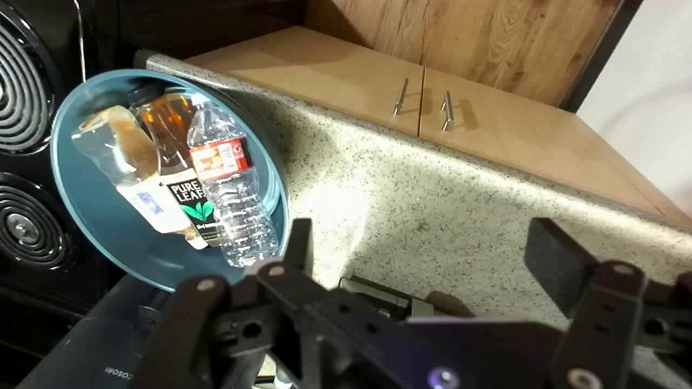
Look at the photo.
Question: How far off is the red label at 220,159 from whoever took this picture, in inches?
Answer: about 16.8 inches

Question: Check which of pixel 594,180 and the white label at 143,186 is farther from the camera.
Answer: pixel 594,180

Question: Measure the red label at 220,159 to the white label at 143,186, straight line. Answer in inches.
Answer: about 5.1 inches

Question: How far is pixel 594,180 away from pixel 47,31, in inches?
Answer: about 32.3 inches

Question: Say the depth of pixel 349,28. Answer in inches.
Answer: about 49.6 inches

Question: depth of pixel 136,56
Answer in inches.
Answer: about 20.9 inches

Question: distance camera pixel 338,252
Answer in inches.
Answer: about 24.3 inches

